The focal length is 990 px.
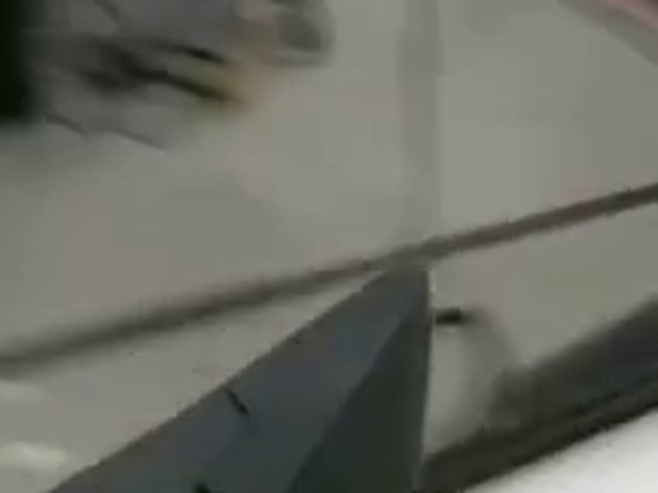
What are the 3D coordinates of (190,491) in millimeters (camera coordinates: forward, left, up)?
(65, 8, -15)

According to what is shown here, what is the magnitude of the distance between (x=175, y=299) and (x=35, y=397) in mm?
318

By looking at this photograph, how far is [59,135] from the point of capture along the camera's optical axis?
2.463 m

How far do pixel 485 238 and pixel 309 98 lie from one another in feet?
2.402

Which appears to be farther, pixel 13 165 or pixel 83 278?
pixel 13 165

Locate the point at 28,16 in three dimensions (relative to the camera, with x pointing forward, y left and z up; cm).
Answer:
(236.8, 67.0, 53.0)

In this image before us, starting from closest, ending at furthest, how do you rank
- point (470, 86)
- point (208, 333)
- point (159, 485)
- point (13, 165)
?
point (159, 485) → point (208, 333) → point (13, 165) → point (470, 86)

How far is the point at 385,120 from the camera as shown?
2.624m

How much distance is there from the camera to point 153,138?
2481mm

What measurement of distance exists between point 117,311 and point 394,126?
0.945 meters

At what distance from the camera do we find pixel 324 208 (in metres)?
2.284

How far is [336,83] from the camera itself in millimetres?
2769

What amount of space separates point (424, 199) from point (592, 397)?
1.750 metres

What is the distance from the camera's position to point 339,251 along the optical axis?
7.083 ft

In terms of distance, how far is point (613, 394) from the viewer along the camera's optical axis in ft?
1.991

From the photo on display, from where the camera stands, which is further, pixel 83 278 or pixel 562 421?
pixel 83 278

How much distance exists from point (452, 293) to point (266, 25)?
1.282 metres

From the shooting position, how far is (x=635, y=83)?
2.910 m

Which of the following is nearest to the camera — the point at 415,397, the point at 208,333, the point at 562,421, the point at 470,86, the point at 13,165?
the point at 415,397

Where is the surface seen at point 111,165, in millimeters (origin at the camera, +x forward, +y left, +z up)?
(2369, 481, 190)

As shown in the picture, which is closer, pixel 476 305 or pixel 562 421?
pixel 562 421

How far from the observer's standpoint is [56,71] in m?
2.622

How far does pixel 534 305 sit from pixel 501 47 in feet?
4.275
